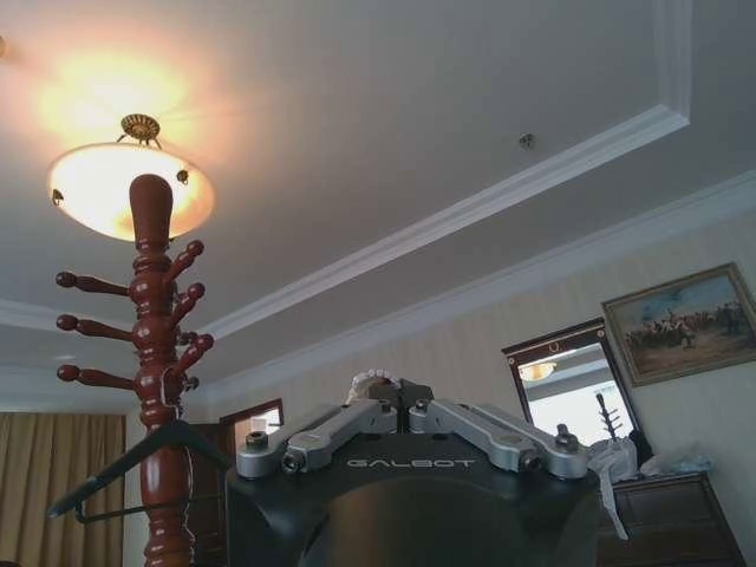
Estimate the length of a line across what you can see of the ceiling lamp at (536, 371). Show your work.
True size ≈ 24.9 cm
Edge pixels: (519, 375), (554, 369)
Apparent size = √((554 - 519)² + (375 - 369)²) = 36 px
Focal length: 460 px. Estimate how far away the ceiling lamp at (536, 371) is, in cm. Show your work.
Distance = focal length · true size / apparent size = 460 · 24.9 / 36 = 318.2 cm
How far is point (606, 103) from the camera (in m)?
2.29
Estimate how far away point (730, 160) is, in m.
2.76
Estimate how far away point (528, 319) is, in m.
3.55
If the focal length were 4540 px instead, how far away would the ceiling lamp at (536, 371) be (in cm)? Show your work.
Distance = focal length · true size / apparent size = 4540 · 24.9 / 36 = 3140.2 cm
